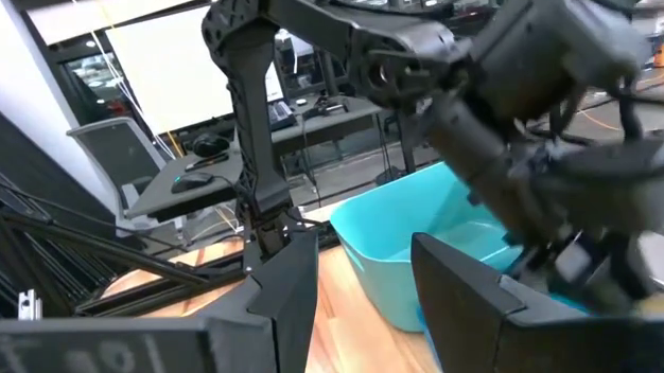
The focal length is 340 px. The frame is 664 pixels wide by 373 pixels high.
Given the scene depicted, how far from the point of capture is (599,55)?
16.9 centimetres

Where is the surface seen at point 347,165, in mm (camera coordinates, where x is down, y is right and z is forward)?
(-219, 164, 3627)

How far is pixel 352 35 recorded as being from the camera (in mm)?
284

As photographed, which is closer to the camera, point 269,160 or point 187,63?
point 269,160

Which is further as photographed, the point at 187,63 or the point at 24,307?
the point at 187,63

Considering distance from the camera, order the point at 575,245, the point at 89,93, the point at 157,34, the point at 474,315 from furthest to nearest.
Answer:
the point at 89,93, the point at 157,34, the point at 575,245, the point at 474,315

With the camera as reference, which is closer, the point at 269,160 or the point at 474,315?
the point at 474,315

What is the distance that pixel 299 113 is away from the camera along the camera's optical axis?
3.669ft

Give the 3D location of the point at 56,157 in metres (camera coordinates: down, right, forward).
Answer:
(-0.237, -2.234, 2.786)

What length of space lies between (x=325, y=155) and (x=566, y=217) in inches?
138.97

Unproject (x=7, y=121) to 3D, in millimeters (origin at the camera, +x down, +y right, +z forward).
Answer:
(-479, -2383, 2532)

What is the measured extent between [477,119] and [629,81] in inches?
3.19

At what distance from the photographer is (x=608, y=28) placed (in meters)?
0.177

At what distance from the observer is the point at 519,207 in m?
0.231

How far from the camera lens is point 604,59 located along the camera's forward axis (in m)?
0.169

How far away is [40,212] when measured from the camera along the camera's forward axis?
51.4 cm

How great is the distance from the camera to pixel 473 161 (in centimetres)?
23.9

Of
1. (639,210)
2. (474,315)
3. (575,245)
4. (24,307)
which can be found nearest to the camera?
(474,315)

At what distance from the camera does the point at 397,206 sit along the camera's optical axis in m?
0.529

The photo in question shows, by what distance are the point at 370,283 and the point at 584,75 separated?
0.296 m

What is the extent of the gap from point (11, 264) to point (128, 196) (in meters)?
1.703

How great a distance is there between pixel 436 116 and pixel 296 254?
0.192m

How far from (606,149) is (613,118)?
12.090 ft
